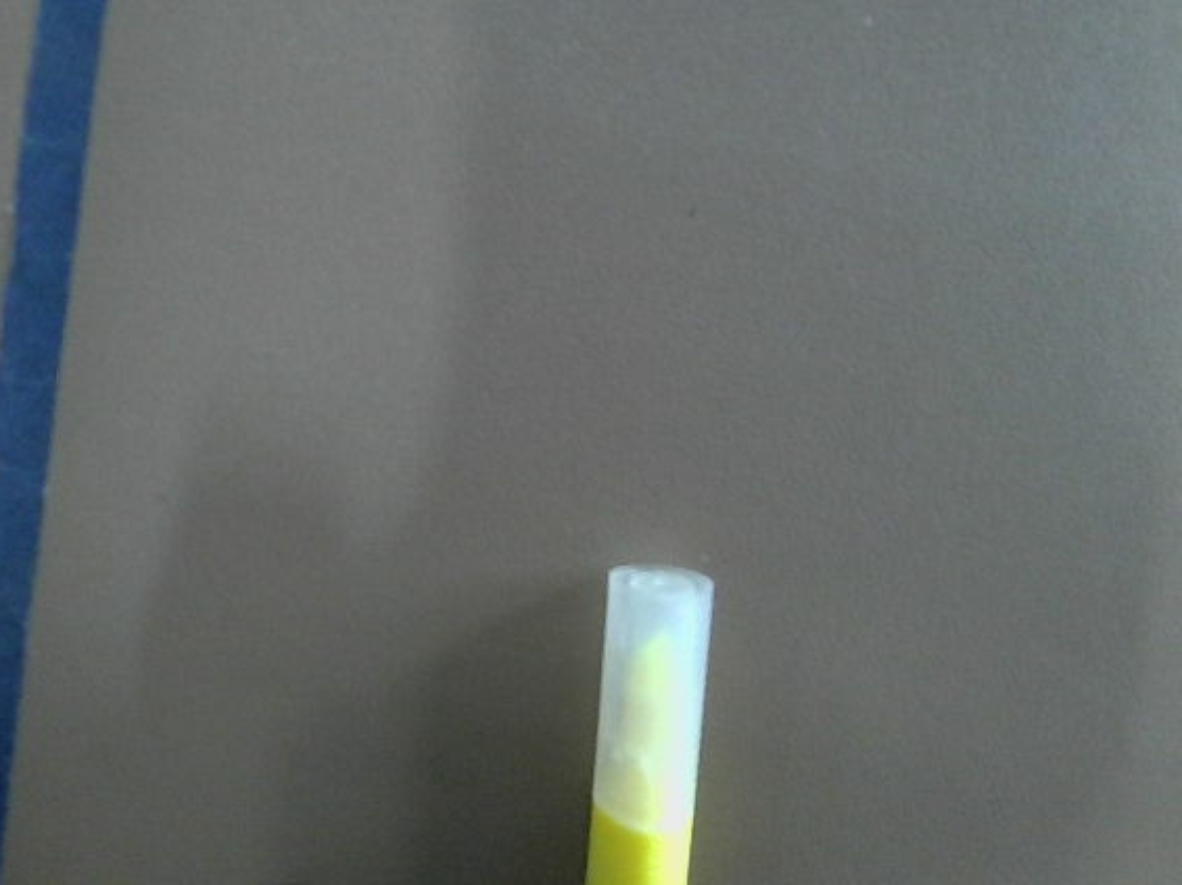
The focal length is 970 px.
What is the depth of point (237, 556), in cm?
15.2
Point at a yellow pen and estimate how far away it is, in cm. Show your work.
Pixel: (660, 608)
Edge pixels: (600, 723), (699, 730)
Size in pixels = sqrt((699 - 600)^2 + (730 - 723)^2) = 99 px
Actual size ≈ 1.5 cm
Depth = focal length * actual size / size in pixels = 970 * 1.5 / 99 = 14.7 cm
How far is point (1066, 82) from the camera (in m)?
0.146
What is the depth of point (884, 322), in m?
0.149
